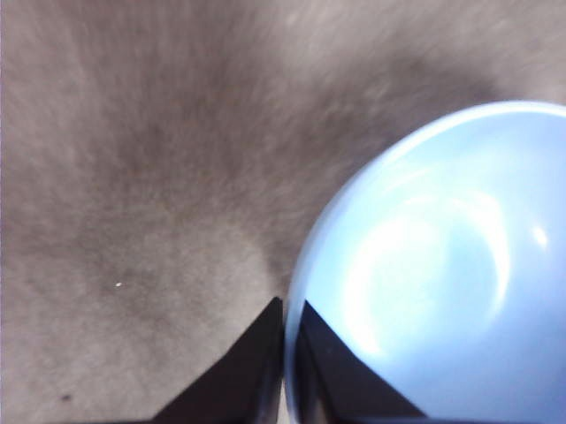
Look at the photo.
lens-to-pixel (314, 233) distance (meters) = 0.103
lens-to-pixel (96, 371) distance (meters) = 0.153
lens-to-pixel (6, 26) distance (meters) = 0.138
